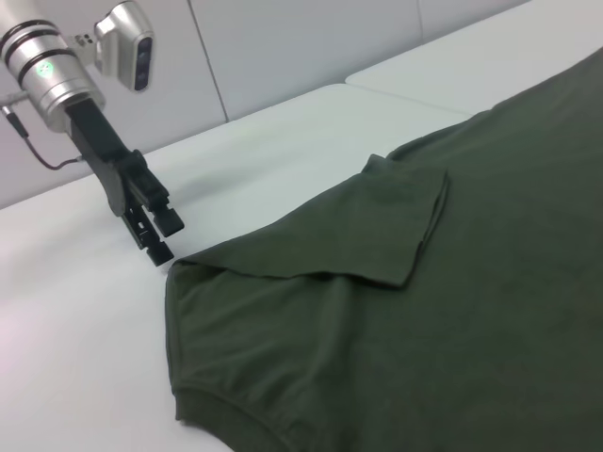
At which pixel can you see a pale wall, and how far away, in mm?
(282, 46), 912 mm

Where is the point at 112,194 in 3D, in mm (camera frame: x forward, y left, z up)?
(538, 182, 31)

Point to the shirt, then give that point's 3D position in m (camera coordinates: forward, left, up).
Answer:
[452,311], at (0.384, -0.098, -0.056)

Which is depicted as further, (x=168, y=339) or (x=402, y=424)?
(x=168, y=339)

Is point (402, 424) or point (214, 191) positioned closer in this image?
point (402, 424)

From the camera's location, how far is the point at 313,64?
94.9cm

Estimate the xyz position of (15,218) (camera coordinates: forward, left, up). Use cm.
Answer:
(74.4, 37.6, 1.1)

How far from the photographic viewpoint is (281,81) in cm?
93.3

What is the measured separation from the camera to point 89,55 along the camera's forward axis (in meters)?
0.587

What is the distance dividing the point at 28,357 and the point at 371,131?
1.519 ft

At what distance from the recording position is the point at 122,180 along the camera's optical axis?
515mm

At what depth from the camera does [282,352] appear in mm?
385

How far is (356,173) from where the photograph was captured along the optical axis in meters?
0.629

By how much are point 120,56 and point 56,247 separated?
8.83 inches

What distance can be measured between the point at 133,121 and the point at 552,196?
598 millimetres

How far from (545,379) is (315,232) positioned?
0.795 ft

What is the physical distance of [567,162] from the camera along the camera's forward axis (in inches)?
20.86

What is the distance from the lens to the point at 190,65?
33.58 inches

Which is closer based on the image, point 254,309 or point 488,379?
point 488,379
